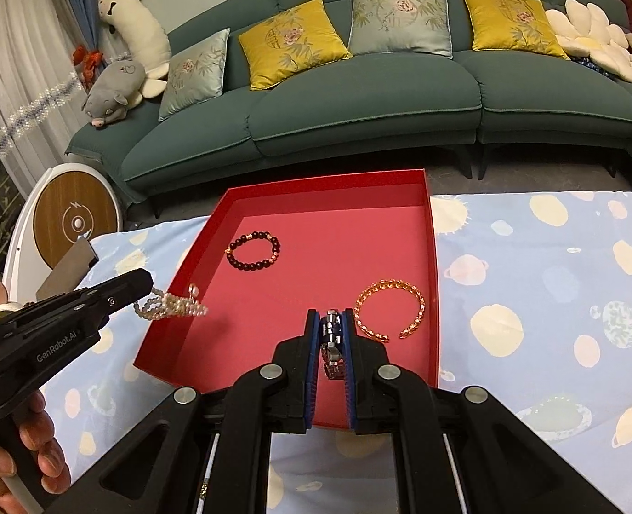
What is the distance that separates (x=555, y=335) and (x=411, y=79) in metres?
0.758

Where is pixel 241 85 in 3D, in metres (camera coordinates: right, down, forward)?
(-0.353, -0.779, 1.101)

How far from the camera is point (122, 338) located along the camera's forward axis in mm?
291

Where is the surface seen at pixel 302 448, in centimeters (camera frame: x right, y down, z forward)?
(-1.2, 14.0, 17.3)

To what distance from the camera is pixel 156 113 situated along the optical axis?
3.798 feet

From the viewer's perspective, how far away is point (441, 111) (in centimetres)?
63.9

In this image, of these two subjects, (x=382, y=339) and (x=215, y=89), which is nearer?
(x=382, y=339)

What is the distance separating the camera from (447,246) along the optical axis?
9.91 inches

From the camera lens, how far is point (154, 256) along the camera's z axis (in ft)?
1.263

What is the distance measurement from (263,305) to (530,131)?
86.8cm

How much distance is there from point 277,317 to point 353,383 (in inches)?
7.52

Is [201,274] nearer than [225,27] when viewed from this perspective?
Yes

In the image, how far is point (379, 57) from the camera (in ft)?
2.661

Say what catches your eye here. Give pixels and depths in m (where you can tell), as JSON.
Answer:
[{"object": "silver link band", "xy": [333, 345]}, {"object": "cloth-covered counter", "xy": [560, 313], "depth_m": 0.170}, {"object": "dark beaded bracelet", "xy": [254, 251]}, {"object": "red tray", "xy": [433, 267], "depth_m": 0.196}, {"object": "gold open bangle", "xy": [390, 313]}, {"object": "pale beaded bracelet", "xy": [171, 306]}]

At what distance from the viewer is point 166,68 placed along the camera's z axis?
45.22 inches

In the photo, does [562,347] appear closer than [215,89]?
Yes

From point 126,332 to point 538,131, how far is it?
3.482ft

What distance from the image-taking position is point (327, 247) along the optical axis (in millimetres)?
298
